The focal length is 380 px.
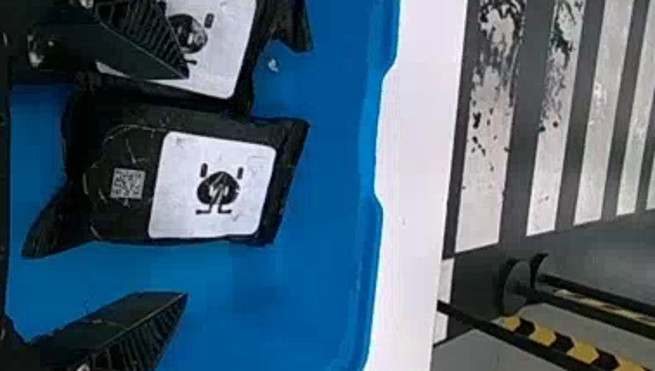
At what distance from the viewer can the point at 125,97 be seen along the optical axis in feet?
0.59

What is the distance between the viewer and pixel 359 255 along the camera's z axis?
233 mm

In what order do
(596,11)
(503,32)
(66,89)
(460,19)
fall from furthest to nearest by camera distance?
(596,11) → (503,32) → (460,19) → (66,89)

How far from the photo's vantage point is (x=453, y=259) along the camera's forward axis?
1.79 m

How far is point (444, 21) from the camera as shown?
358mm

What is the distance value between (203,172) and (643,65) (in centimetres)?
419.2

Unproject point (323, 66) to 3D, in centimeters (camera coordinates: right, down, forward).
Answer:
(-0.3, -7.6, 24.0)

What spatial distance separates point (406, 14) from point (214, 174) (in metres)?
0.23

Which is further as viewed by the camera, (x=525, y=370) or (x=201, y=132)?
(x=525, y=370)

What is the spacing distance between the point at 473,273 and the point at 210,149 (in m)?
1.96

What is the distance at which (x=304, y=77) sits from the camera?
0.25 meters

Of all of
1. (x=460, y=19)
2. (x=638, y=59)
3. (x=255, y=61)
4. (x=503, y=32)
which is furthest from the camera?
(x=638, y=59)

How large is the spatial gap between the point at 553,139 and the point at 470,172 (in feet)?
2.96

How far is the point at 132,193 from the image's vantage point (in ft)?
0.60

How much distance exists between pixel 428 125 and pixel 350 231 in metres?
0.18

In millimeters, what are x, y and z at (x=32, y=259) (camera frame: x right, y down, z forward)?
(-150, 37, 187)

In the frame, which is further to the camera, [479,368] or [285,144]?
[479,368]

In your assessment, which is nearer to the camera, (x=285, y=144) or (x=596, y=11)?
(x=285, y=144)

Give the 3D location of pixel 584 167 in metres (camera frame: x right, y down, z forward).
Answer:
(1.834, -0.130, 2.668)

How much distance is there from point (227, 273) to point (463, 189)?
166.3 cm

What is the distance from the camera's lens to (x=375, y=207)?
0.23 m

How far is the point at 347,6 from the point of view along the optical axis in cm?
22.6

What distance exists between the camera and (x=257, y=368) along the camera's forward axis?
0.719ft
